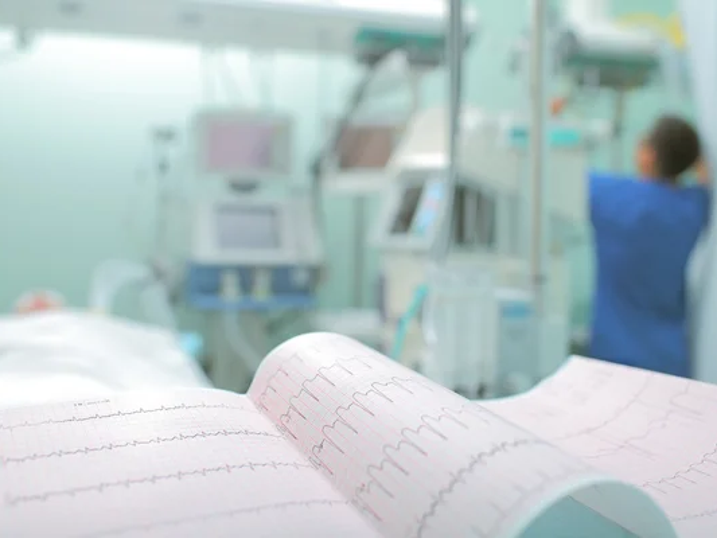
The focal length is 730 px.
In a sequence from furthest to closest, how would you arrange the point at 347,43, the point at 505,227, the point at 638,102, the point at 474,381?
the point at 638,102, the point at 347,43, the point at 505,227, the point at 474,381

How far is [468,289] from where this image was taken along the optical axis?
163 centimetres

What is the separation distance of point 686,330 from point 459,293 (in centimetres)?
121

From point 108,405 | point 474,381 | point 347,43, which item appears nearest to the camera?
point 108,405

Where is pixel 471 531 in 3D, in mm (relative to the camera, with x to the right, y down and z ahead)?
(76, 177, 490)

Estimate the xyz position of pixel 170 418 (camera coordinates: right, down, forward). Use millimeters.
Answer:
(-195, 155, 759)

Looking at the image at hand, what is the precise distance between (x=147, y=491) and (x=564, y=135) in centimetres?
183

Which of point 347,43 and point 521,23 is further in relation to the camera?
point 521,23

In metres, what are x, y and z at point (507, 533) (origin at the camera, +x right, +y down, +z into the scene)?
(0.10, 0.17, 0.47)

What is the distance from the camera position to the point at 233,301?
3.25 m

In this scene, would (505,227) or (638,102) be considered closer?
(505,227)

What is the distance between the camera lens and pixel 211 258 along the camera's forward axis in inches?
129

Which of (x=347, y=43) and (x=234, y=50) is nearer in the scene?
(x=347, y=43)

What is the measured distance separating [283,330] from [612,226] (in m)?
2.10

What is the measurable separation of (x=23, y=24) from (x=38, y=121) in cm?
93

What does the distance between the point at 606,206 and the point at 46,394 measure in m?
1.85

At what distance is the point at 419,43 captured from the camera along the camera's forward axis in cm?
308

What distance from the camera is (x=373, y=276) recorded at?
4.41 metres

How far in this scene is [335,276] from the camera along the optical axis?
4.35m

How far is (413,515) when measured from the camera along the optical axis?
54 cm

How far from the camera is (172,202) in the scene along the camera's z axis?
3.69 metres

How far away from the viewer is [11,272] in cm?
389

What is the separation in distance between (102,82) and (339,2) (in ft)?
5.43
